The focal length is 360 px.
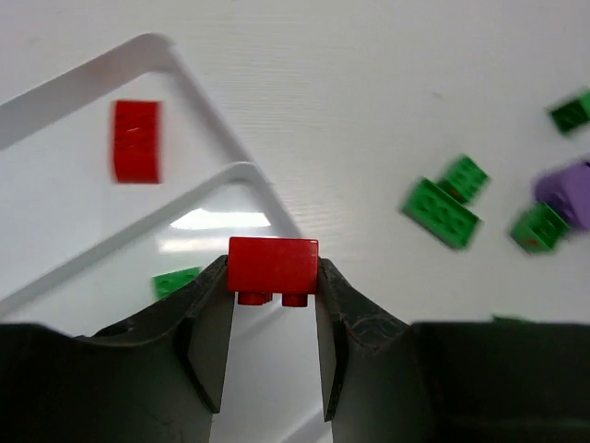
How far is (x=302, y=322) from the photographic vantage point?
27.2 centimetres

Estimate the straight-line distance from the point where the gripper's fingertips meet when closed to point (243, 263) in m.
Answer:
0.024

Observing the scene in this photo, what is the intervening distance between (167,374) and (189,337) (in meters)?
0.014

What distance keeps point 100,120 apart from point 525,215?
0.369 m

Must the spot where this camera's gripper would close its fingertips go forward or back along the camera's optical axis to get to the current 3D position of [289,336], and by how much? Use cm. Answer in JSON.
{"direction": "forward", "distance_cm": 11.8}

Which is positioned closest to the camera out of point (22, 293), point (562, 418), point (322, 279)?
point (562, 418)

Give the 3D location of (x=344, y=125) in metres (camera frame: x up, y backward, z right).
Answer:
(0.085, -0.310, 0.048)

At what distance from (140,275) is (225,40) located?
0.202 metres

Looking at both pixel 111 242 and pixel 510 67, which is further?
pixel 510 67

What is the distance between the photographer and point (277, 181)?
290 mm

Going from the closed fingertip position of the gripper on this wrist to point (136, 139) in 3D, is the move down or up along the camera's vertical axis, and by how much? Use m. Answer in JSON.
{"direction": "up", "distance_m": 0.076}

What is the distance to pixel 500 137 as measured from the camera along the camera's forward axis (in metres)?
0.341

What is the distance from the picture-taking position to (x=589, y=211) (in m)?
0.308

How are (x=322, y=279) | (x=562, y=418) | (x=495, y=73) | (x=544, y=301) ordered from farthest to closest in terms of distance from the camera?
1. (x=495, y=73)
2. (x=544, y=301)
3. (x=322, y=279)
4. (x=562, y=418)

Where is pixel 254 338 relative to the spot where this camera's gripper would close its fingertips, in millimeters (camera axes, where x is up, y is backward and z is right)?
(-65, -113, -19)

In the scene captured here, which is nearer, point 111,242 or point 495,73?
point 111,242

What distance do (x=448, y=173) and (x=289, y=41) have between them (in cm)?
17.8

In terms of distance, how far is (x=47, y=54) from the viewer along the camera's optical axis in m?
0.270

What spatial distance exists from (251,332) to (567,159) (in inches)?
13.64

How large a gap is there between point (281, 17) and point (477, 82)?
0.196 metres

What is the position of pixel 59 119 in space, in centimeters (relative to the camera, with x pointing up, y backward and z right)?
(7.7, -26.0, -16.6)

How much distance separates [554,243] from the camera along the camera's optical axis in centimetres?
31.0

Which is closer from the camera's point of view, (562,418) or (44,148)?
(562,418)

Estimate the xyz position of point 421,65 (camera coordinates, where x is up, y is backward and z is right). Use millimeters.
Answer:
(149, -336, 125)

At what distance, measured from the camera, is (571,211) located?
1.013 ft

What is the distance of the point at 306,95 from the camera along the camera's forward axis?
1.008 feet

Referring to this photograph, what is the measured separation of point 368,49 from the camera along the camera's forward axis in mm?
328
